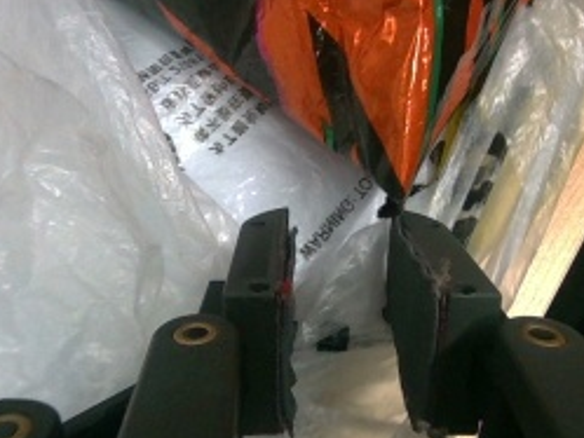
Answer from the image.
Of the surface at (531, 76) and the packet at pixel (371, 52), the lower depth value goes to the packet at pixel (371, 52).
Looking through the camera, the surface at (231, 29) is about 125 mm away.
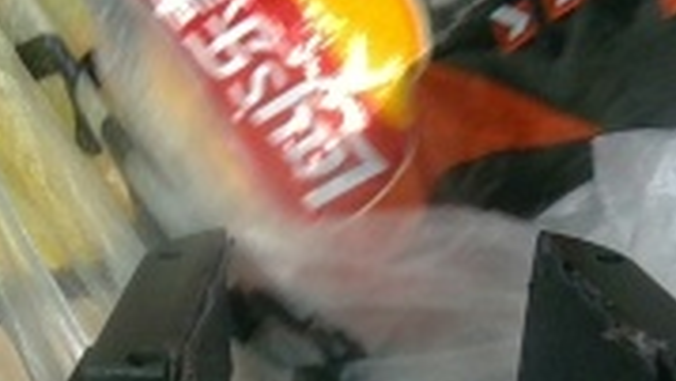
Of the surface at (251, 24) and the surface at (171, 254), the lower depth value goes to the surface at (171, 254).
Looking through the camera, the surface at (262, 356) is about 134 mm away.
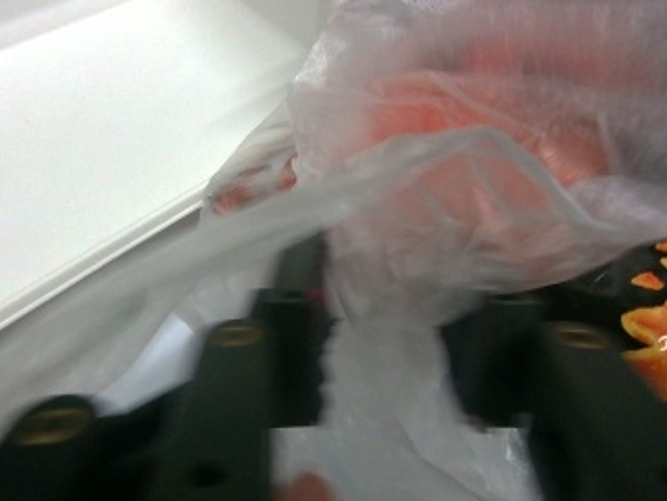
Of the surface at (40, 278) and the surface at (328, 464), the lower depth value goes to the surface at (328, 464).
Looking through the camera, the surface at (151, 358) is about 159 mm away.
